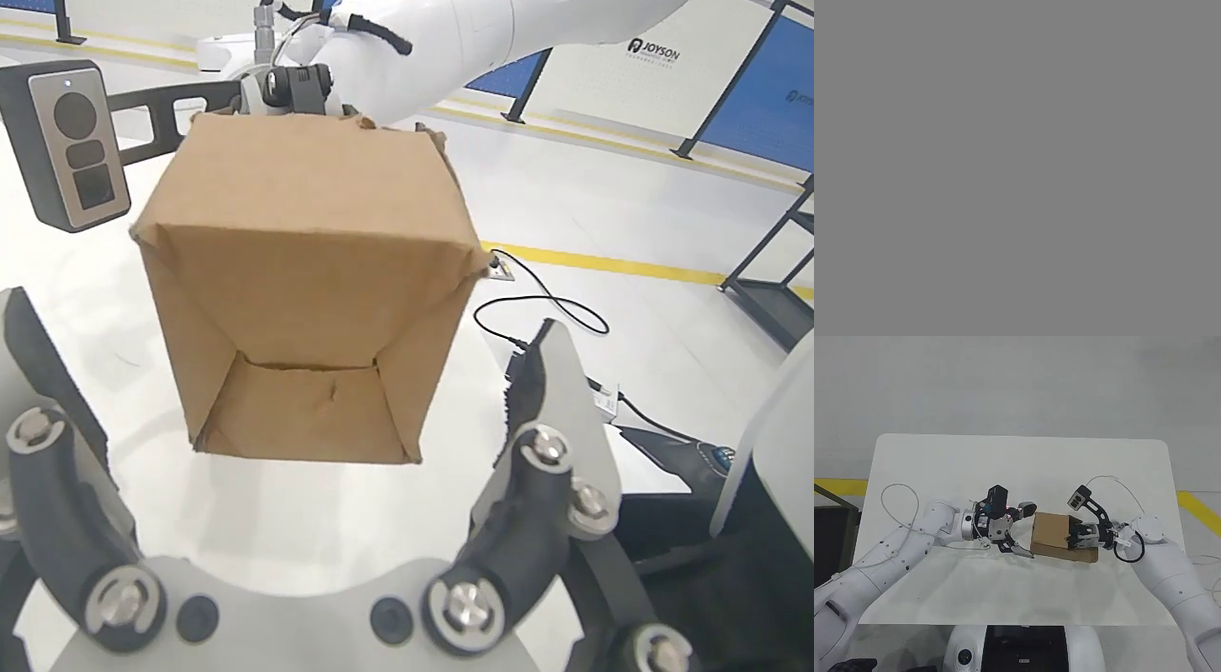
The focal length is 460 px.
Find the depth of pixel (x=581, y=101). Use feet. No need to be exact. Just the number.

11

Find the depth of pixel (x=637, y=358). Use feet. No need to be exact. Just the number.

5

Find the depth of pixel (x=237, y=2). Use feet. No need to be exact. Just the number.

7

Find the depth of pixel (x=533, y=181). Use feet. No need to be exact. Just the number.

8

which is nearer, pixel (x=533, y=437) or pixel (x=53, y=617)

pixel (x=533, y=437)

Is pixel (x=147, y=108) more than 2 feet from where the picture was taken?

No.

